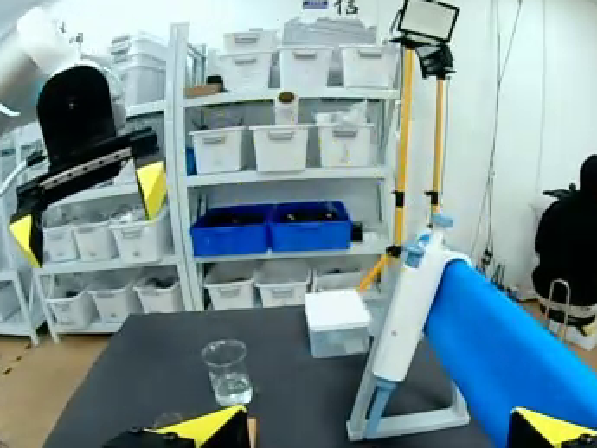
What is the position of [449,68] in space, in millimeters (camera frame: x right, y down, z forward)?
(746, -866, 1716)

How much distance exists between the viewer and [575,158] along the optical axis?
228.8cm

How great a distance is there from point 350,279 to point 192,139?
122.8 centimetres

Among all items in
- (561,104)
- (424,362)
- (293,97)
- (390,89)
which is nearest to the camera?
(424,362)

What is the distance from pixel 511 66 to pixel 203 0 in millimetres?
2203

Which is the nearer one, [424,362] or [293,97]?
[424,362]

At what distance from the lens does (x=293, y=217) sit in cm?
220.2

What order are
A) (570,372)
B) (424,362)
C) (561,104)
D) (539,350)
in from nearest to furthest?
(570,372) → (539,350) → (424,362) → (561,104)

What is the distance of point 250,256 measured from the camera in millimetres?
1907

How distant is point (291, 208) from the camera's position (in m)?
2.335

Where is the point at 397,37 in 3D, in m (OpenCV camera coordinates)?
(0.413, -0.913, 1.547)

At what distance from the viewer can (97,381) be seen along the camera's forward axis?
54.8cm

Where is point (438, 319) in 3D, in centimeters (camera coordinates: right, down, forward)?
(10.6, 7.1, 25.6)

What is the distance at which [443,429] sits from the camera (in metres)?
0.390

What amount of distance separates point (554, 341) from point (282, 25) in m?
2.461

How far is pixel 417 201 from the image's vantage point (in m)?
2.367

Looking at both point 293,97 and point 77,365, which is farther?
point 77,365

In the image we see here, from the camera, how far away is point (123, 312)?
207.9 cm

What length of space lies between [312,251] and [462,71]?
161.5 centimetres

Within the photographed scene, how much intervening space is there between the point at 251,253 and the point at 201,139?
0.655 meters

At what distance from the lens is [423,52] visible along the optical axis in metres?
1.894

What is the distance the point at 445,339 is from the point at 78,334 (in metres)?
2.691
